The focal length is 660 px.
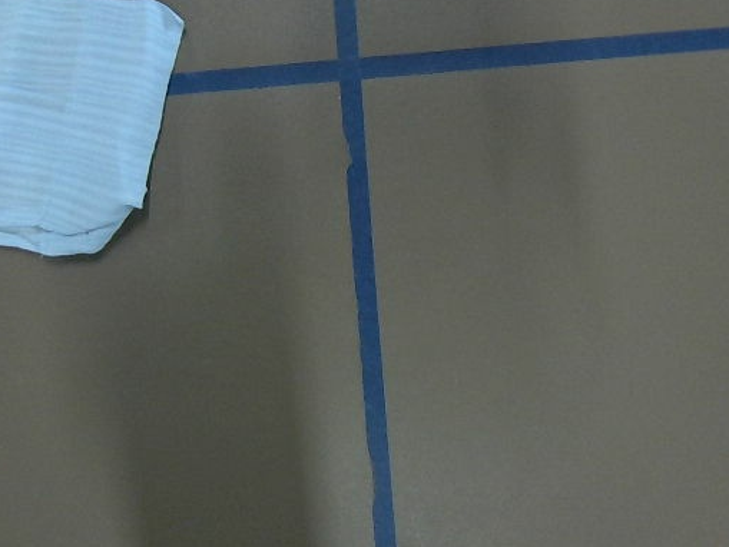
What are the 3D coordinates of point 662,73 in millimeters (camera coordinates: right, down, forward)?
(139, -93, 304)

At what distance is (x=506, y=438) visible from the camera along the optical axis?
1.036ft

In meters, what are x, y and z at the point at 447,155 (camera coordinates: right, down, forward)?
(0.039, -0.056, 0.309)

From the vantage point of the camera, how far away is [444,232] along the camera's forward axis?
31.1cm

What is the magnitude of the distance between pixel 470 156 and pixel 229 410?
16.6cm

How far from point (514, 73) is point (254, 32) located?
12.3 centimetres

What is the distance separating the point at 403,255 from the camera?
0.313 m

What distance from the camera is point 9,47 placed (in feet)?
1.022

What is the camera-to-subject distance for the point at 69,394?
32.1 centimetres

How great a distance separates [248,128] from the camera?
0.312 metres

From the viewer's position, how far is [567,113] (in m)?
0.307

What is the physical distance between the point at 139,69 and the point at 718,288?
0.289 meters

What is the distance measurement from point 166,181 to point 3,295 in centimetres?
9.6

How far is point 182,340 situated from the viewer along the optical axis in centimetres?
31.8

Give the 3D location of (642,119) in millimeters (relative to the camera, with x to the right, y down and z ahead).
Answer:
(130, -72, 306)

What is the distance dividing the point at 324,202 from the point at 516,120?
0.321 feet

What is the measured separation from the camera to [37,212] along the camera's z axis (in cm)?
31.5

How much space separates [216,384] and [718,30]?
11.34 inches
